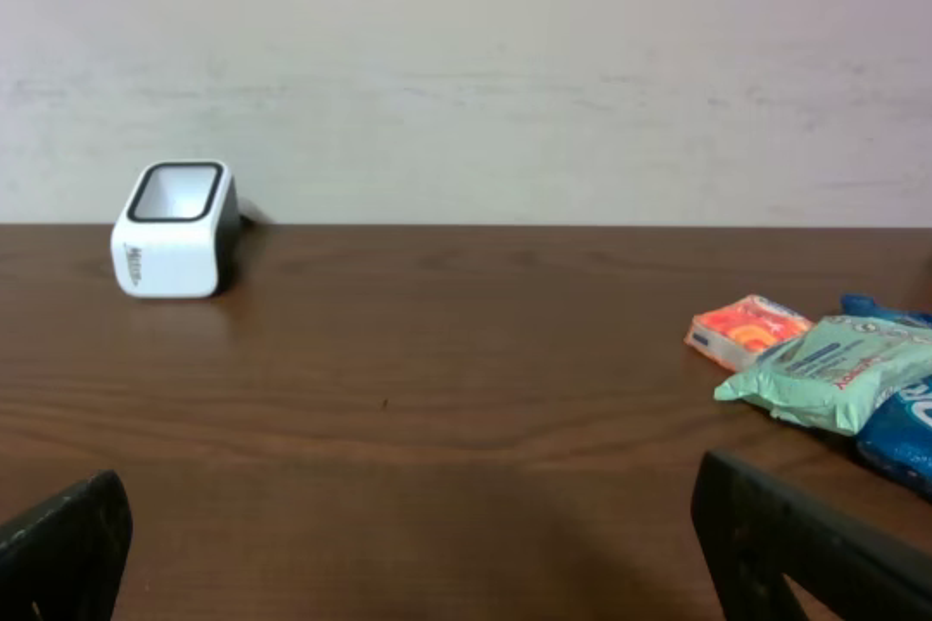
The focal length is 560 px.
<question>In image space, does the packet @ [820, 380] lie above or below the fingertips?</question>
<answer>above</answer>
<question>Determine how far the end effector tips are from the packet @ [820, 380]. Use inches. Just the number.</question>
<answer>13.6</answer>
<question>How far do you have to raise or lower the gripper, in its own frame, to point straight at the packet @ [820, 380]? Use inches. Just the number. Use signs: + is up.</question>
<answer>-4.1</answer>
